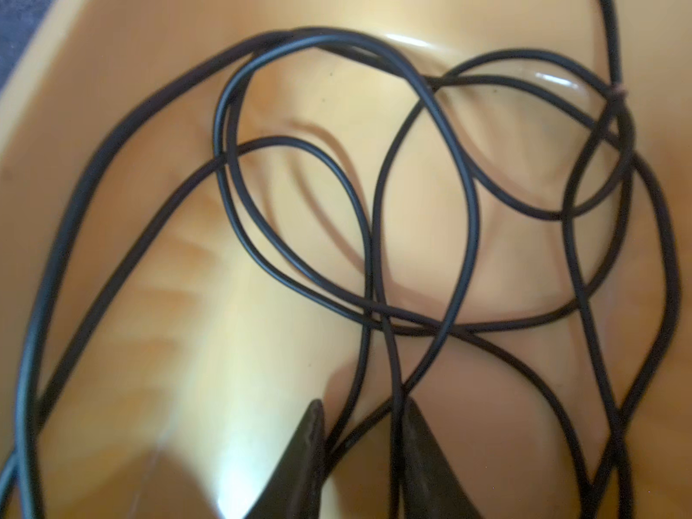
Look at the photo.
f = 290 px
the depth at the point at (395, 431) (inches)? 3.8
camera to the point at (81, 73) distance pls
Use inches. 2.8
What's the distance from my viewpoint to the point at (577, 36) (inches)? 3.7
From the camera, how far is the point at (69, 453) (inches)? 3.3
How far from the camera would you say the point at (537, 378) is (inches)? 3.8
Distance from camera to the point at (571, 226): does it exceed 7 inches? no
